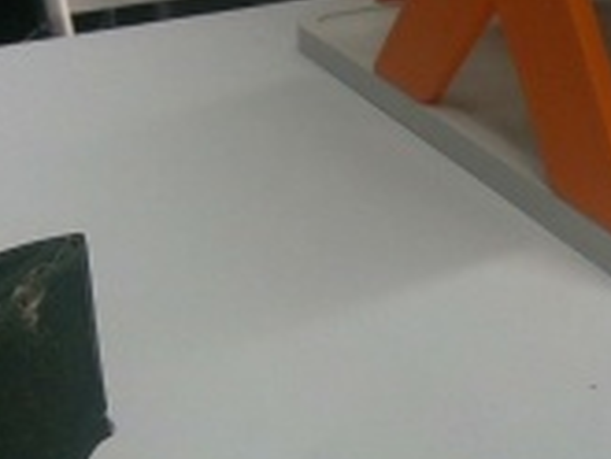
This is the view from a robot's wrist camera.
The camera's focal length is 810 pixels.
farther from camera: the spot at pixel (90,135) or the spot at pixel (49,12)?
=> spot at pixel (49,12)
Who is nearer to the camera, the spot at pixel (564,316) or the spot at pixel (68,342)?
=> spot at pixel (68,342)
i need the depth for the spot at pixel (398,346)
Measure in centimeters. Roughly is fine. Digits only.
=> 19
